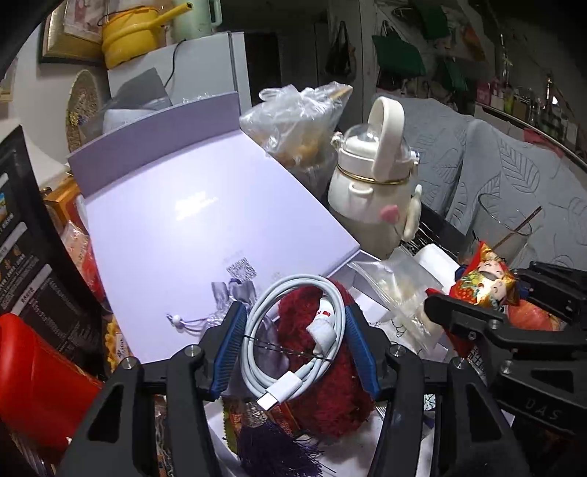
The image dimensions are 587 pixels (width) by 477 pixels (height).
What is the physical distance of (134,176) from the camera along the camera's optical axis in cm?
19.5

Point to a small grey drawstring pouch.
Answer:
(228, 297)

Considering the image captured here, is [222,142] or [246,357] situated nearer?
[246,357]

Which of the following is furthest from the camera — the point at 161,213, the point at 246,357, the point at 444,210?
the point at 444,210

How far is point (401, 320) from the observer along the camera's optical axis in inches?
5.79

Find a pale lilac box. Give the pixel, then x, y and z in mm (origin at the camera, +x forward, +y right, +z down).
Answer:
[206,235], at (185, -75, -11)

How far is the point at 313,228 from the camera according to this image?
0.216 meters

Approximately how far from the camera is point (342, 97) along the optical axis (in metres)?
0.281

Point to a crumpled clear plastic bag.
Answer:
(297, 117)

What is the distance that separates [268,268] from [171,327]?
9.2 cm

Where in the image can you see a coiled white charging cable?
(293, 326)

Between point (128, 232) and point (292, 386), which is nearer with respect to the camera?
point (292, 386)

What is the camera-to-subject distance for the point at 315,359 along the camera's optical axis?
101 mm

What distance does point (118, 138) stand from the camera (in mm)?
165

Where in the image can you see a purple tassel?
(271, 443)

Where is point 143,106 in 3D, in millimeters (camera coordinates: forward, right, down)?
(257, -247, -234)

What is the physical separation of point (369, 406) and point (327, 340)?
5.3cm

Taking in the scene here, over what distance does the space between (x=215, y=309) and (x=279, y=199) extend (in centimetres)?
12.4

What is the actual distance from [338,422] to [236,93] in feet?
1.116

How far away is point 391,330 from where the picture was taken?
0.482 ft

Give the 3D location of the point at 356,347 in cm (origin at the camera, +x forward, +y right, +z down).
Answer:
(8.9, 2.8, 4.4)

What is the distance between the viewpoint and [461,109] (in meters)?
1.501
